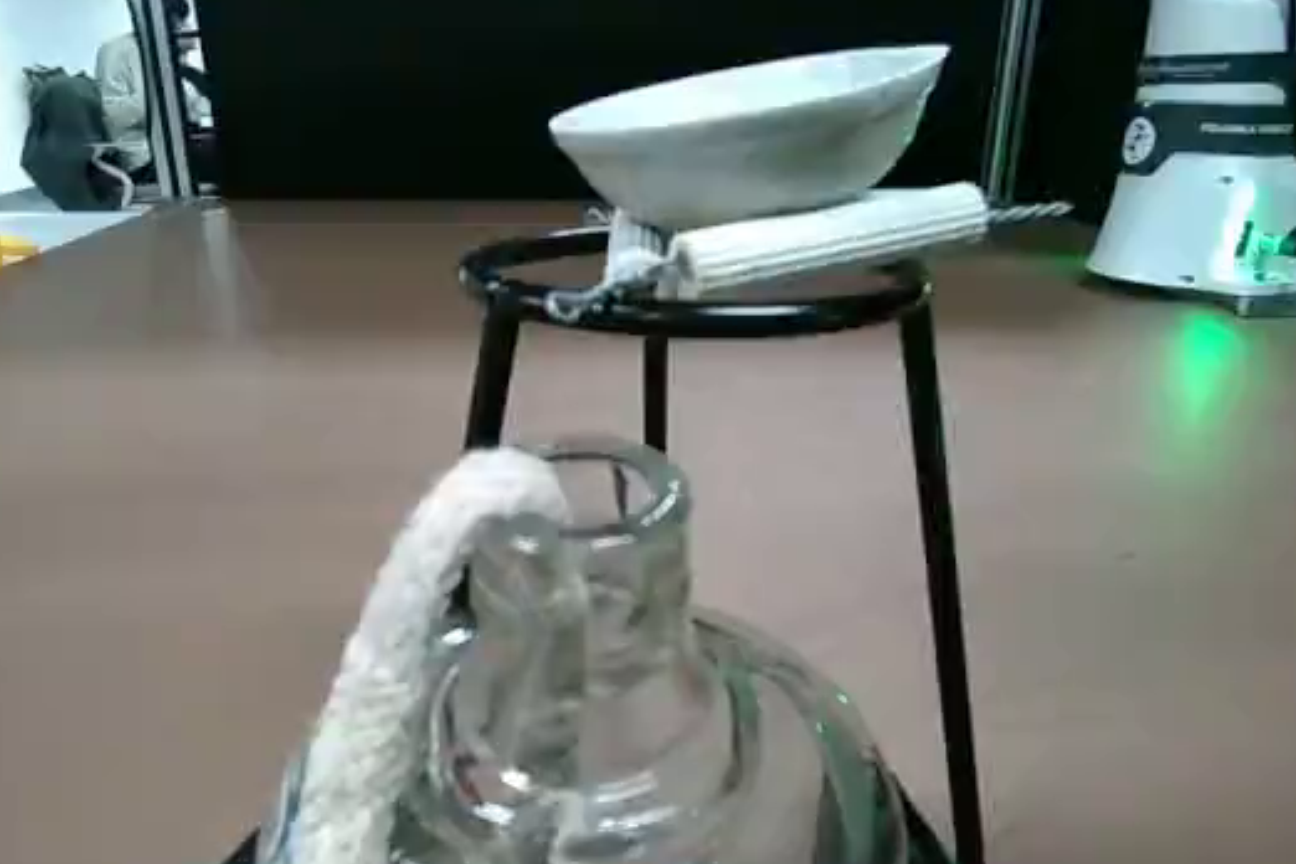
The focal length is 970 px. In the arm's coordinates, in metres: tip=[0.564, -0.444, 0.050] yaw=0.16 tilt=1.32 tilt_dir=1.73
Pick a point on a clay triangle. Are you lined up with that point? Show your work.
Clay triangle: at (818, 242)
Spot straight below the gripper: (611, 790)
Offset right in the picture ≈ 0.033 m
Offset up in the picture ≈ 0.026 m
Picture right, in the arm's axes = (cos(yaw), sin(yaw)) = (cos(0.16), sin(0.16)) = (0.987, 0.159)
Picture up, in the arm's axes = (-sin(yaw), cos(yaw)) = (-0.159, 0.987)
Move = offset right × picture right + offset up × picture up = 0.033 × (0.987, 0.159) + 0.026 × (-0.159, 0.987) = (0.028, 0.031) m
New position = tip + move = (0.564, -0.444) + (0.028, 0.031) = (0.592, -0.413) m
Distance to move = √(0.028² + 0.031²) = 0.042 m
Lined up (within 0.02 m)? 0.042 ≥ 0.02, so no
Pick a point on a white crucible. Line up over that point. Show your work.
White crucible: at (746, 115)
Spot straight below the gripper: (611, 790)
Offset right in the picture ≈ 0.021 m
Offset up in the picture ≈ 0.021 m
Picture right, in the arm's axes = (cos(yaw), sin(yaw)) = (cos(0.16), sin(0.16)) = (0.987, 0.159)
Picture up, in the arm's axes = (-sin(yaw), cos(yaw)) = (-0.159, 0.987)
Move = offset right × picture right + offset up × picture up = 0.021 × (0.987, 0.159) + 0.021 × (-0.159, 0.987) = (0.017, 0.024) m
New position = tip + move = (0.564, -0.444) + (0.017, 0.024) = (0.581, -0.420) m
Distance to move = √(0.017² + 0.024²) = 0.029 m
Lined up before moving (within 0.02 m)? 0.029 ≥ 0.02, so no
